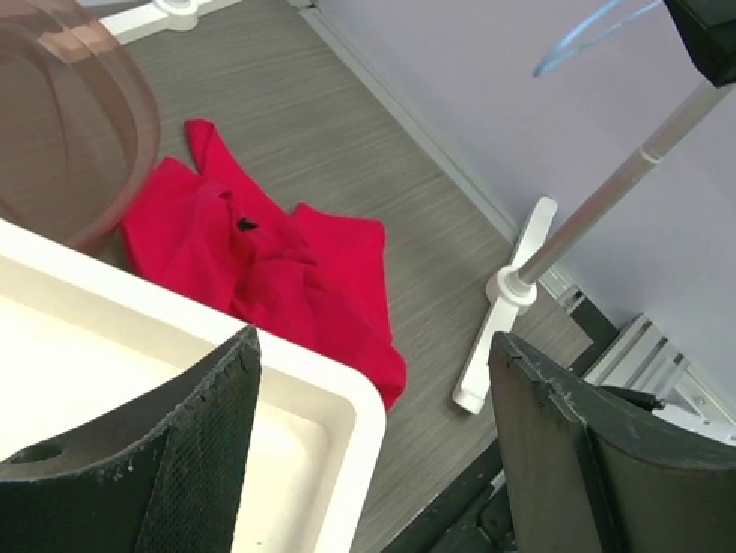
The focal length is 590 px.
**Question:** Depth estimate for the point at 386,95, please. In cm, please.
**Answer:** About 88.4cm

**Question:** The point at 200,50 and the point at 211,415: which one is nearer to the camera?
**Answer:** The point at 211,415

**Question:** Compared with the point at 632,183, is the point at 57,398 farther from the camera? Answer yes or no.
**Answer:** No

